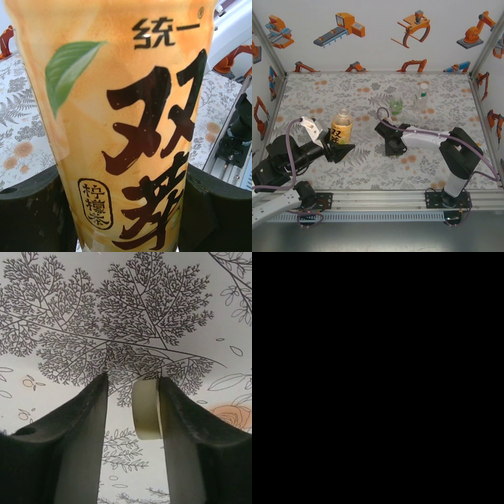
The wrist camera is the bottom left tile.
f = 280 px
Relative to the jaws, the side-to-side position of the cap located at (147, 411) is 0.8 cm to the right.
